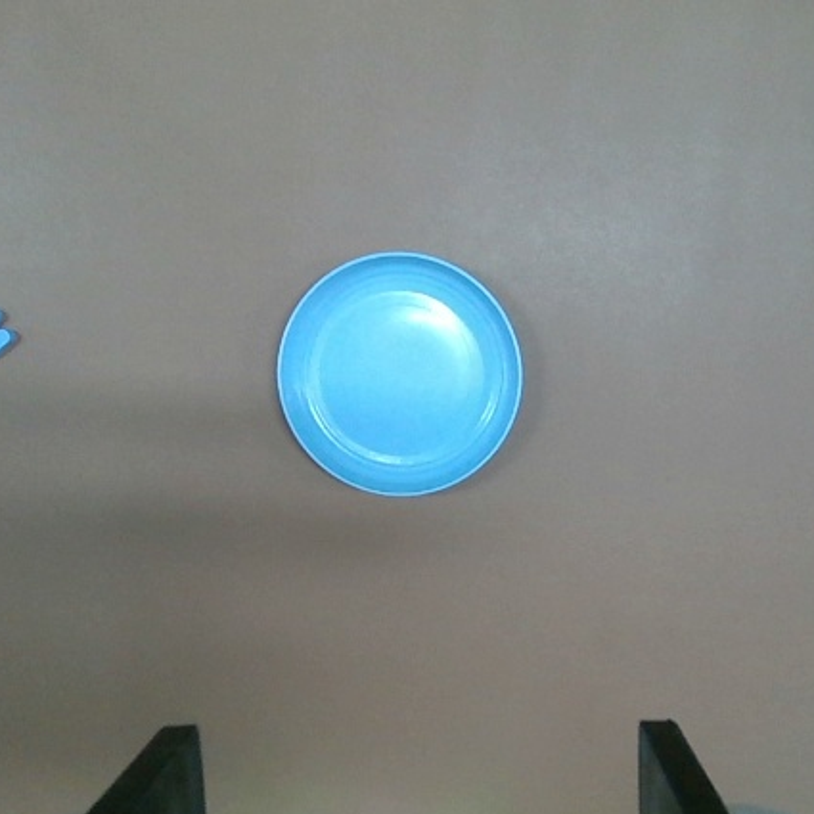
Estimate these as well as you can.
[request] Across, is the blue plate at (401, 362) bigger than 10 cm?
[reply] yes
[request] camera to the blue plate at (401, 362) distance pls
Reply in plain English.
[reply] About 61.5 cm.
